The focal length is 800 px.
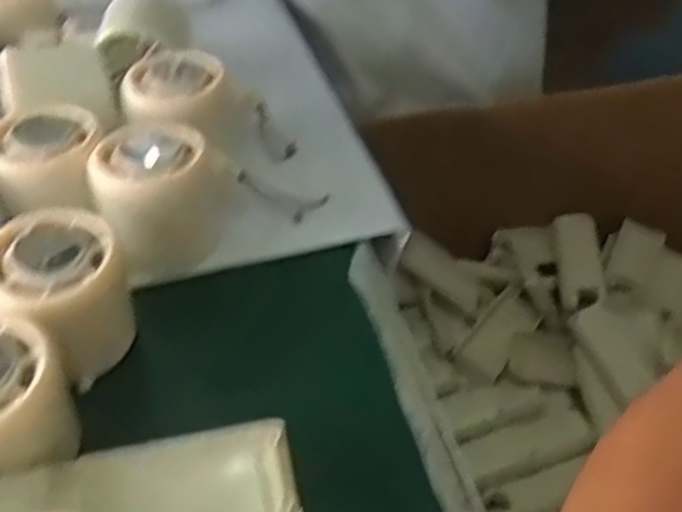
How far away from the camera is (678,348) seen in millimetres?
687

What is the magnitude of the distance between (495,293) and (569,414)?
138mm

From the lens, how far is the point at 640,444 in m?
0.28

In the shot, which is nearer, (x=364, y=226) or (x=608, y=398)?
(x=364, y=226)

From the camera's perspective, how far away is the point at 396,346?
0.37m

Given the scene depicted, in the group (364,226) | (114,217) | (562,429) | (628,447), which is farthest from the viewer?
(562,429)

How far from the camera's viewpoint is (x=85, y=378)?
34.9cm

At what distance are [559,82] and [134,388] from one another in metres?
1.24

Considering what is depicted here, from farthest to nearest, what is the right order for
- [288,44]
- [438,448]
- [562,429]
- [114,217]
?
1. [562,429]
2. [288,44]
3. [114,217]
4. [438,448]

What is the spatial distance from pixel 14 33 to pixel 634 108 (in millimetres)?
555

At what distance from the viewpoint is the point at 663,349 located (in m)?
0.68

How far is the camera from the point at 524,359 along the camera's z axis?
0.69 m

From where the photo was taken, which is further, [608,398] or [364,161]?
[608,398]

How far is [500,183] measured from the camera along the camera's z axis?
83.1cm

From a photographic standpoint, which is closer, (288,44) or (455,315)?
(288,44)

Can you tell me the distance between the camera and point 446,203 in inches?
33.88

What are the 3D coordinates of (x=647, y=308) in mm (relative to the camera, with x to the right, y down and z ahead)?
(287, 49, 741)

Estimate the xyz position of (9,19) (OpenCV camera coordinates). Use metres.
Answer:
(-0.212, -0.151, 0.523)

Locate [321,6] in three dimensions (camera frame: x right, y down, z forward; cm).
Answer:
(-1.6, -21.2, 68.7)

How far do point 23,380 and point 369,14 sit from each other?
0.49m

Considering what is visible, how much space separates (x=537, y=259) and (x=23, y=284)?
54.4 centimetres

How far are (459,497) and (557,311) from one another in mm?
468

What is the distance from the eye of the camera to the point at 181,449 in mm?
298
